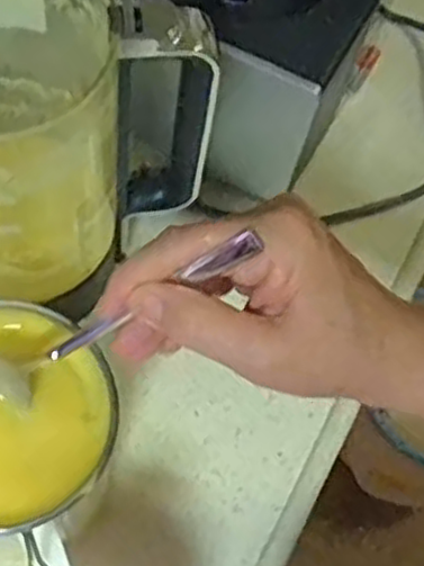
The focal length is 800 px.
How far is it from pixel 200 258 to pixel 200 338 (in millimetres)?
33

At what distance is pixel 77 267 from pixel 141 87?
11.1cm

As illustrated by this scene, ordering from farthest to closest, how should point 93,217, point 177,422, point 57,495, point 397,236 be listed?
point 397,236 > point 177,422 > point 93,217 > point 57,495

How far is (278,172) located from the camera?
573mm

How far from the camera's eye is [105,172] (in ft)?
1.53

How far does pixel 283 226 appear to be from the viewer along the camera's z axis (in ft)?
1.05

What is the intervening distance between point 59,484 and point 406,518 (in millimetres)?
293

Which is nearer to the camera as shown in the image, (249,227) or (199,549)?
(249,227)

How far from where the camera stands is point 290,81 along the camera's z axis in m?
0.49

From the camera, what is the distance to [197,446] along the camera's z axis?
1.744ft

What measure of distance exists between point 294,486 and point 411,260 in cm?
19.4

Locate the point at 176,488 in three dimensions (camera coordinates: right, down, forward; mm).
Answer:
(-23, 133, 510)

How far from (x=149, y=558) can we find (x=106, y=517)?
3.7 centimetres

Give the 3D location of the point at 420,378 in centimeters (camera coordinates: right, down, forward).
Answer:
(8.6, 4.1, 34.5)

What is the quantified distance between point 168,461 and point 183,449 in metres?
0.01

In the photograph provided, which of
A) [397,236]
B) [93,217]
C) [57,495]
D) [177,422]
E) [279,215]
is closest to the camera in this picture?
[279,215]

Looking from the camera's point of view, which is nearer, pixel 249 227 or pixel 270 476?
pixel 249 227

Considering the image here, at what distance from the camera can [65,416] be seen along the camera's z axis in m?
0.40

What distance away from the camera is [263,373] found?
0.33 metres

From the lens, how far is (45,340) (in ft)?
1.34

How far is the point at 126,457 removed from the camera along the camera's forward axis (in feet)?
1.69

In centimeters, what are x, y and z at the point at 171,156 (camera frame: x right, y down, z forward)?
(-2.5, -7.5, 48.9)
